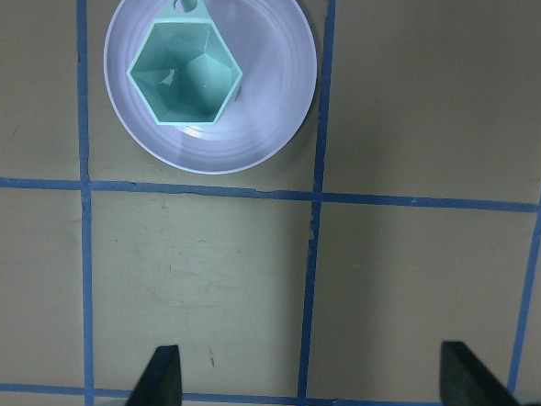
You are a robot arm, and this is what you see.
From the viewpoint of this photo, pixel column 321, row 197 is 45.1 cm away.
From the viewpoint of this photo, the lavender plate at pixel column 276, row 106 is 42.8 cm away.
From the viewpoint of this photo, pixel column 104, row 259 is 46.4 cm away.
